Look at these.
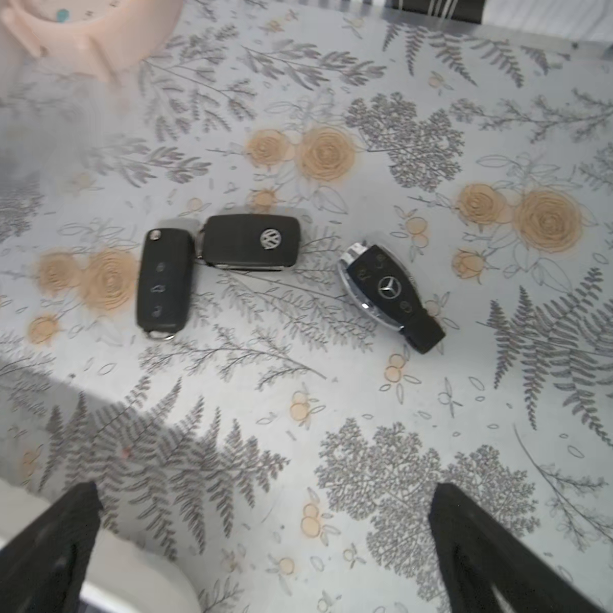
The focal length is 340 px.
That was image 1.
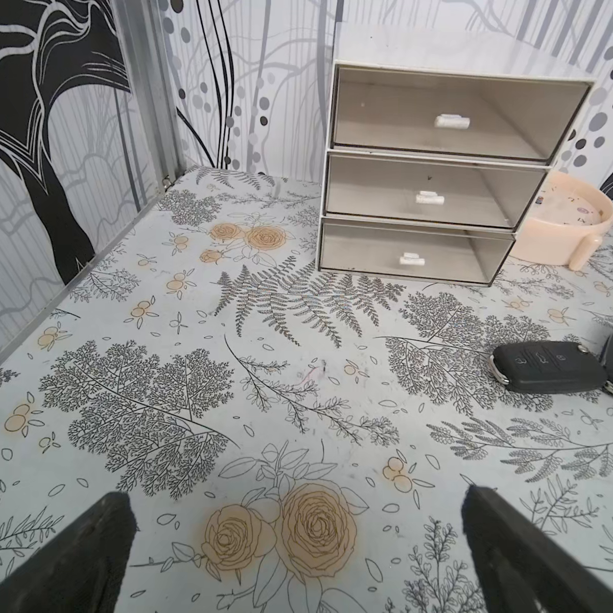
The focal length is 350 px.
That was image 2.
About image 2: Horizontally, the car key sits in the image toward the right.
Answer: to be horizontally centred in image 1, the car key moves right.
